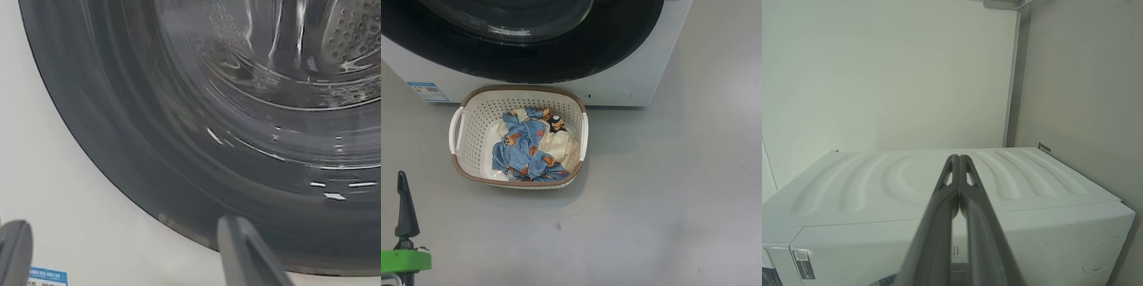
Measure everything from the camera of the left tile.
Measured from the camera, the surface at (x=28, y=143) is 44 cm away.
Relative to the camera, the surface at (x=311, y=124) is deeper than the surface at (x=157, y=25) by 6 cm.
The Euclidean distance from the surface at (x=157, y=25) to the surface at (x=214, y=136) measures 10 cm.
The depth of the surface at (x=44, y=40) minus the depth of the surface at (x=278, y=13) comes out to -6 cm.
